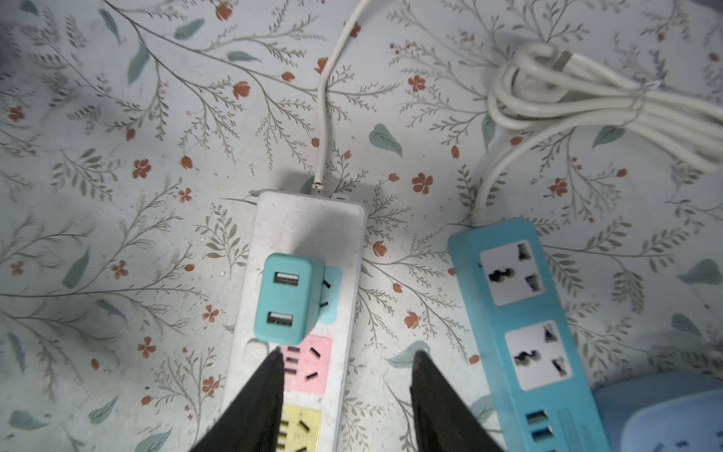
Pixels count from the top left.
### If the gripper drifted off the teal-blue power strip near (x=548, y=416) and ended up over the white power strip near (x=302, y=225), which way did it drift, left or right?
left

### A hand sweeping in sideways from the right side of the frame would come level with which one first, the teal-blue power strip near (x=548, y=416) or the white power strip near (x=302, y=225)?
the teal-blue power strip

